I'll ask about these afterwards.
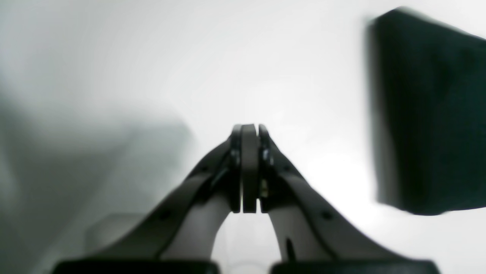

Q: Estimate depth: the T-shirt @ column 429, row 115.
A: 176 mm or so.
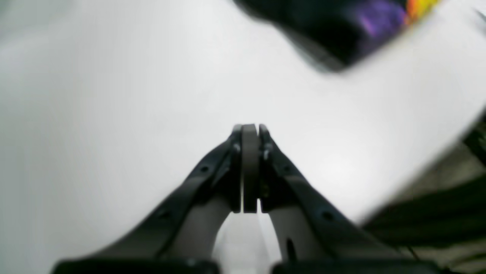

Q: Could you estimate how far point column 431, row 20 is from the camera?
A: Depth: 235 mm.
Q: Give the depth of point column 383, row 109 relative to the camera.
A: That's 192 mm.
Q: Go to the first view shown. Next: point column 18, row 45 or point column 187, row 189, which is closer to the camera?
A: Looks like point column 187, row 189.
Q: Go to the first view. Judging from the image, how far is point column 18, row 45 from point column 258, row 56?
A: They're about 191 mm apart.
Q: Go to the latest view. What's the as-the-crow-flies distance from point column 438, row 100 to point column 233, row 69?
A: My estimate is 200 mm.
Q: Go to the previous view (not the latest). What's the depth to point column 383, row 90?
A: That's 176 mm.
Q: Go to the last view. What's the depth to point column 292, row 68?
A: The camera is 213 mm from point column 292, row 68.
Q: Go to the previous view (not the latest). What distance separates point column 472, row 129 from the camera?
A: The camera is 179 mm from point column 472, row 129.
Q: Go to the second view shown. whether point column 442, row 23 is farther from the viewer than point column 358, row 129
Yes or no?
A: Yes
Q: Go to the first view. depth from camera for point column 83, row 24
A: Approximately 165 mm.
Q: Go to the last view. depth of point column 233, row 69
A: It's roughly 214 mm from the lens.
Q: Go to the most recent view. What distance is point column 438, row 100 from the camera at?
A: About 194 mm from the camera.
